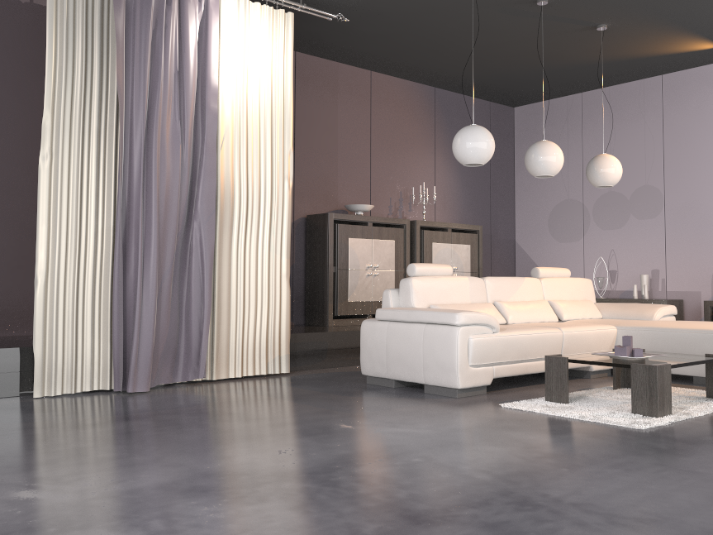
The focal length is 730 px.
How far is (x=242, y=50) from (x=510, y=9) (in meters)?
2.29

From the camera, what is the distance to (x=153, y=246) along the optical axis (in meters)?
4.76

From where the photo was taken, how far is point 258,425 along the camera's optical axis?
12.0 ft

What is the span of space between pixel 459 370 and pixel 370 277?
9.23 feet

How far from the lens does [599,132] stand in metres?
8.48

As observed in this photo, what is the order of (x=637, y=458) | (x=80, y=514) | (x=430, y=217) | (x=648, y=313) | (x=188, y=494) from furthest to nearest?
(x=430, y=217) > (x=648, y=313) > (x=637, y=458) > (x=188, y=494) > (x=80, y=514)

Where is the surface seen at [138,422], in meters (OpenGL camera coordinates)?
(-1.09, -0.78, -3.72)

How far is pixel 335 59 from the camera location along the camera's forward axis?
7430mm

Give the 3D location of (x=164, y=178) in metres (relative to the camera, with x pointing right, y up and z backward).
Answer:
(-1.27, 0.59, -4.85)

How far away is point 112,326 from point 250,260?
1.18 m

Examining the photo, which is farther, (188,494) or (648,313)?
(648,313)

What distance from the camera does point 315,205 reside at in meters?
7.32

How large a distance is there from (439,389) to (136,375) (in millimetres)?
1928

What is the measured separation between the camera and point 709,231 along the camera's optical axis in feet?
24.6

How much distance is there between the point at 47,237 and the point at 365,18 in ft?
10.8

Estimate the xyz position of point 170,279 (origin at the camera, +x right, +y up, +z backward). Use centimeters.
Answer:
(-124, -8, -491)

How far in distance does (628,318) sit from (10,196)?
5065mm

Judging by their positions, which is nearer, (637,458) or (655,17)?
(637,458)

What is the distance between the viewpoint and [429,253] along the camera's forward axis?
778 cm

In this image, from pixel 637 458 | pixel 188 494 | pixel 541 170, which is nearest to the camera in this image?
pixel 188 494

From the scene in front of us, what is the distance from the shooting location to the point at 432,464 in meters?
2.89

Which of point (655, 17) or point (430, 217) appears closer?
point (655, 17)

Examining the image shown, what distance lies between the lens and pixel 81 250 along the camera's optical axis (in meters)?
4.67
